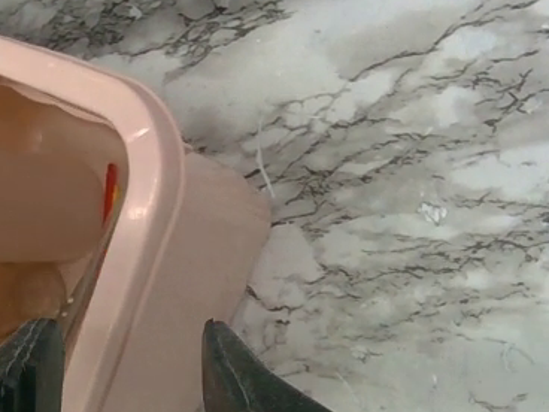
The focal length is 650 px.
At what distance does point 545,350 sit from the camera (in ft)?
0.892

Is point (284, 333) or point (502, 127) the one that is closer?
point (502, 127)

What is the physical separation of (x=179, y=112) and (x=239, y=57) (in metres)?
0.042

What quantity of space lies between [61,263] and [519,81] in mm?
246

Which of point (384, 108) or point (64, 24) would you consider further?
point (64, 24)

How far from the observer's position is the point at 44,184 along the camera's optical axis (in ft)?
1.029

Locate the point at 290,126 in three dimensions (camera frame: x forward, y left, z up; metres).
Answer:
(0.320, -0.006, 0.038)

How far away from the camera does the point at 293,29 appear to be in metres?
0.322

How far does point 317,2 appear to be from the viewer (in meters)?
0.319

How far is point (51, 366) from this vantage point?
0.406 ft

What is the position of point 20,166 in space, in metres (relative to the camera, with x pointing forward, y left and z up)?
(0.302, 0.124, 0.020)

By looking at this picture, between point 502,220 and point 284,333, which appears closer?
point 502,220

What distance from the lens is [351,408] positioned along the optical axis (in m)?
0.298

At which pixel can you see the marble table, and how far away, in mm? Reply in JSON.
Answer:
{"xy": [488, 190], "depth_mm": 285}

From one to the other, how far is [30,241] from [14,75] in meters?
0.134

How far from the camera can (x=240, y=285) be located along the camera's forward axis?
31.5 centimetres

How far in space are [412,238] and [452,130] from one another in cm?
4.8

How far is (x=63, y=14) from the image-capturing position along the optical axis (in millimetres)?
379
